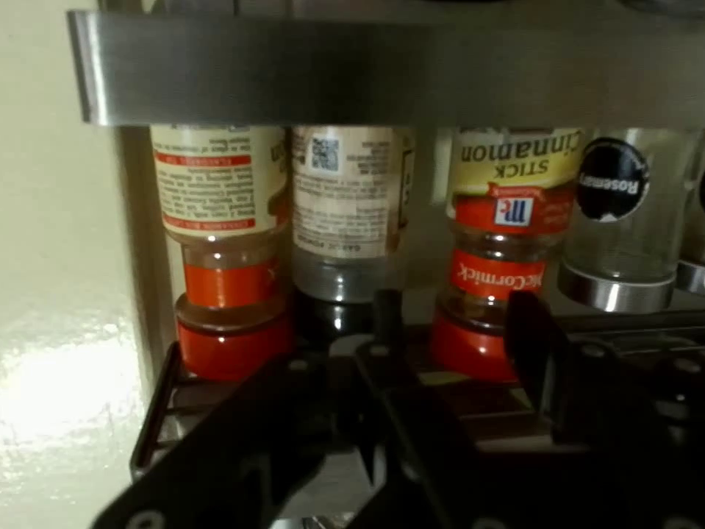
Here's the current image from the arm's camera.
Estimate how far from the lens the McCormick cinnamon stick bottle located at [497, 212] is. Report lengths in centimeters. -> Around 17.9 cm.
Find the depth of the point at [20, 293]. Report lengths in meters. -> 0.204 m.
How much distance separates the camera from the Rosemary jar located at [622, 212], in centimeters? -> The camera is 19.9 cm from the Rosemary jar located at [622, 212].
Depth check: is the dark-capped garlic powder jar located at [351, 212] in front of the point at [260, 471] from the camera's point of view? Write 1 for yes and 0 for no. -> 0
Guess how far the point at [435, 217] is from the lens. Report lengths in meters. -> Roughly 0.238 m from the viewpoint.
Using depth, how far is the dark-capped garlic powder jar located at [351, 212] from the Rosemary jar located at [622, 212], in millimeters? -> Looks like 102 mm.
